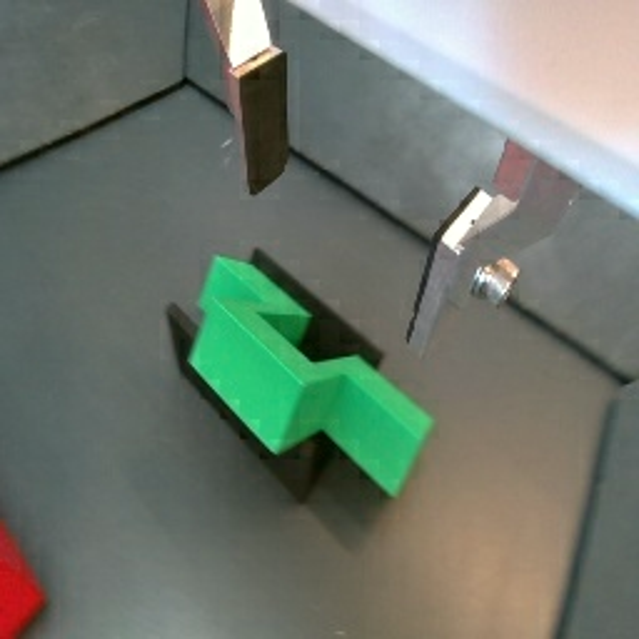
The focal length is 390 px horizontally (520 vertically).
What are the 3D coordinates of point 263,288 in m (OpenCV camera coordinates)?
(-0.033, -0.018, 0.270)

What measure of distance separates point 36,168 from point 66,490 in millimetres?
288

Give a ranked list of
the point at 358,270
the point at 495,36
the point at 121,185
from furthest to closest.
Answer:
the point at 121,185, the point at 358,270, the point at 495,36

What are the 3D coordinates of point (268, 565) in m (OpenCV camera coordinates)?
(-0.025, 0.105, 0.224)

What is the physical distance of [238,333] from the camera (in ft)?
0.630

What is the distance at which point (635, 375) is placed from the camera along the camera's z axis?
31.4 cm

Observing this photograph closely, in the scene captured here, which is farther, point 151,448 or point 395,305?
point 395,305

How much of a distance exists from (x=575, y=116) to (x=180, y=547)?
0.236 meters

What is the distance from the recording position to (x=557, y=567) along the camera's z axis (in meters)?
0.238

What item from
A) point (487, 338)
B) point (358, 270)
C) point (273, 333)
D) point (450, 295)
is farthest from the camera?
point (358, 270)

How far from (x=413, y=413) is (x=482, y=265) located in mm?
138

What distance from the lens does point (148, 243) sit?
1.164ft

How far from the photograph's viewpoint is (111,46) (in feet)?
1.478

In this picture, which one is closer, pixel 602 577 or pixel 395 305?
pixel 602 577

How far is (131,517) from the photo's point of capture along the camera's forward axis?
23.1 centimetres

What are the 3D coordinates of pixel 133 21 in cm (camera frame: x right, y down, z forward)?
(-21.5, -27.3, 46.7)

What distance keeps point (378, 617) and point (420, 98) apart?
350mm

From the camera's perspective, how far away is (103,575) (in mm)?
214

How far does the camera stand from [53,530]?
0.733 ft

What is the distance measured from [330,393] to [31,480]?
0.188 metres

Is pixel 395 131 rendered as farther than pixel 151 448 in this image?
Yes

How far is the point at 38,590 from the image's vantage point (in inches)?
7.95

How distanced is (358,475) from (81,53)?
44.9cm
